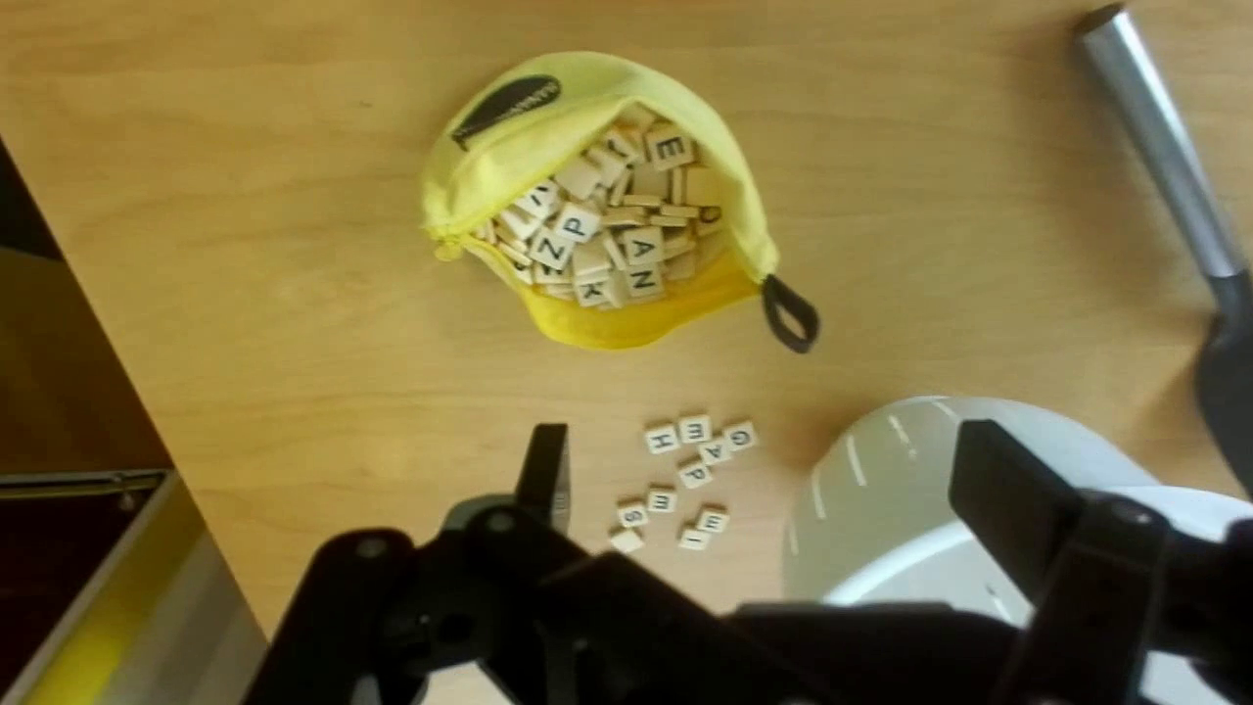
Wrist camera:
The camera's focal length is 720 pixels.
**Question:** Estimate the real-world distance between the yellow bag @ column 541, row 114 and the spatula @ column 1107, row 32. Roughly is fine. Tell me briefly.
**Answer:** Close to 26 centimetres.

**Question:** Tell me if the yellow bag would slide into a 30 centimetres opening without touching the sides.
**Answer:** yes

